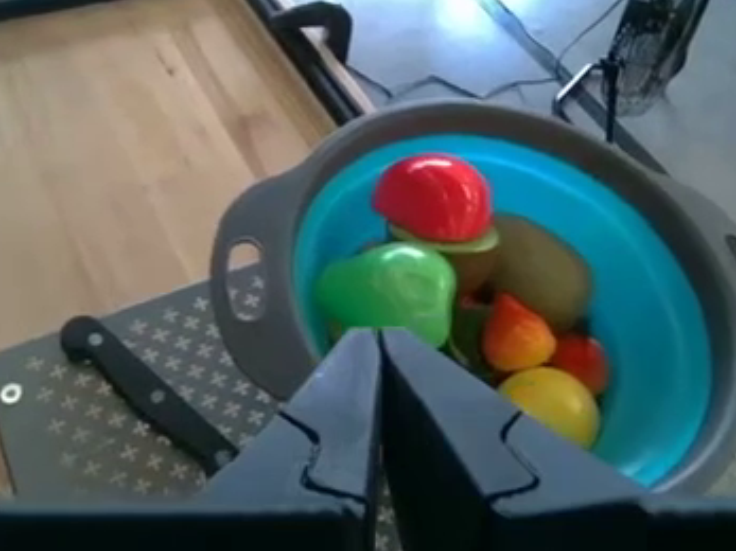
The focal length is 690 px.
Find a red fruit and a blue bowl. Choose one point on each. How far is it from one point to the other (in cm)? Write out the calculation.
Red fruit: at (431, 193), depth: about 30.4 cm
Blue bowl: at (650, 325), depth: about 31.6 cm
Difference across the image: about 11.9 cm
Depth difference = 31.6 - 30.4 = 1.2 cm
Straight-line distance = sqrt(difference across the image^2 + depth difference^2) = sqrt(11.9^2 + 1.2^2) = 12.0 cm
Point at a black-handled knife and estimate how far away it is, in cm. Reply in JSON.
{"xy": [92, 346], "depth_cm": 30.7}
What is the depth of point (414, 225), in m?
0.305
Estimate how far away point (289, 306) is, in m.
0.253
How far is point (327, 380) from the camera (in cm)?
8.3
